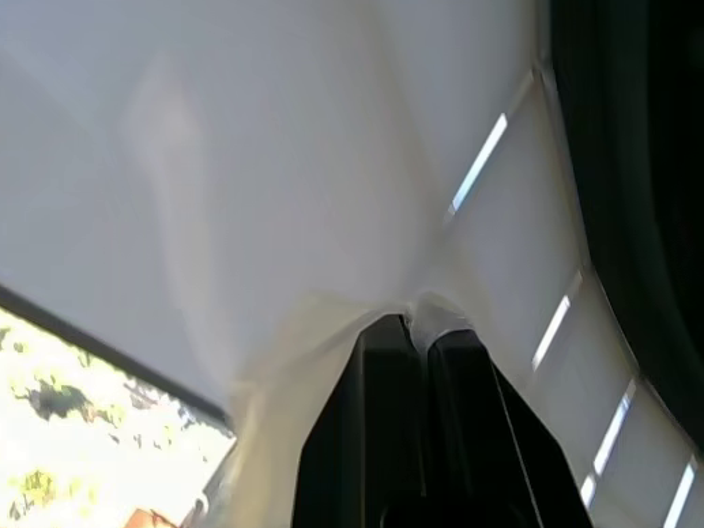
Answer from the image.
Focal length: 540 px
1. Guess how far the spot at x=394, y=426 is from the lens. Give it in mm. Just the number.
67
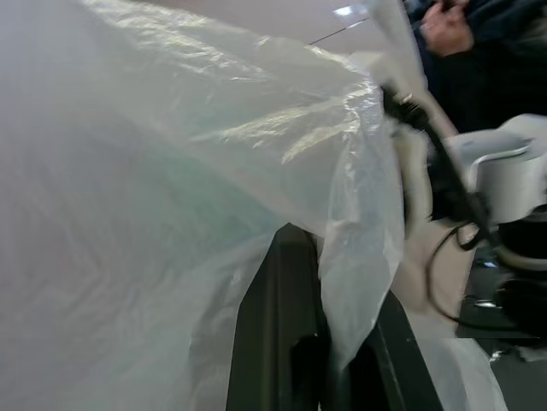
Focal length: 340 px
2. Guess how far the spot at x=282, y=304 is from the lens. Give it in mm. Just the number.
60
